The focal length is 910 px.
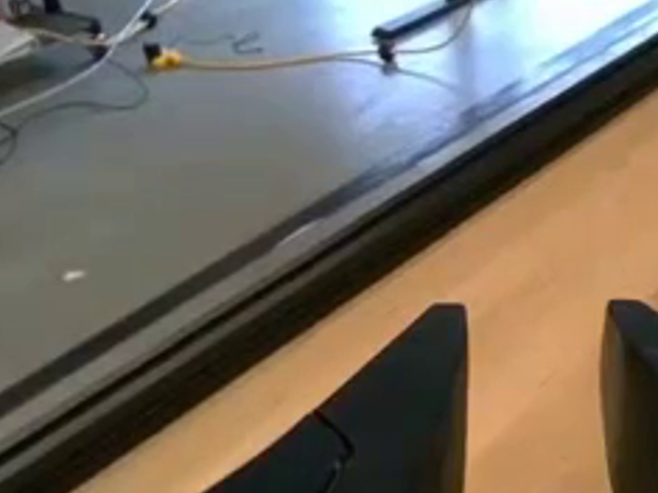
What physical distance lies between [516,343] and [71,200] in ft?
6.176

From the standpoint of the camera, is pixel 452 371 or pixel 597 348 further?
pixel 597 348

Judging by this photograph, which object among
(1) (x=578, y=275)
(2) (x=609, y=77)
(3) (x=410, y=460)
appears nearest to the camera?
(3) (x=410, y=460)

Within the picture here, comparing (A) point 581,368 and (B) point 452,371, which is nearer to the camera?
(B) point 452,371

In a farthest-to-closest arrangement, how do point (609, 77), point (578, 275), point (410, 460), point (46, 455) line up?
point (609, 77) > point (578, 275) > point (46, 455) > point (410, 460)

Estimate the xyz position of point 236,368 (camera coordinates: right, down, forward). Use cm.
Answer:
(-3.2, 4.4, 34.1)

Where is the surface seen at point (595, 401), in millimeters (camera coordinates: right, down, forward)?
(88, 51, 294)

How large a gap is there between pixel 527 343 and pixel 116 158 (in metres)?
2.008

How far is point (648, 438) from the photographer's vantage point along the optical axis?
0.271ft

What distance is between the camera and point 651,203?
383mm

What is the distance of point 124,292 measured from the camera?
1763mm

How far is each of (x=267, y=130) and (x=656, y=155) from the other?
186.5cm

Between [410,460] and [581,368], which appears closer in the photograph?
[410,460]

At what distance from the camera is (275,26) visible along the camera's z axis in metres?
2.834

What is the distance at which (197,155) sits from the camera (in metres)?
2.181

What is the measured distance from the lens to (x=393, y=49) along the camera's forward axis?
8.349ft

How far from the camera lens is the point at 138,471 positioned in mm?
310

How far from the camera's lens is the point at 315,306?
14.06 inches

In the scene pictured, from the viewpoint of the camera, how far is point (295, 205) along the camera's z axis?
6.310 feet

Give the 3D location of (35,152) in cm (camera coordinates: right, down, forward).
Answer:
(-71.1, -23.5, 233.5)

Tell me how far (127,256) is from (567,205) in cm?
155.4

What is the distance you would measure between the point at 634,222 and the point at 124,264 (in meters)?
1.564

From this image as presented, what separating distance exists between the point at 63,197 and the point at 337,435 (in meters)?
2.128
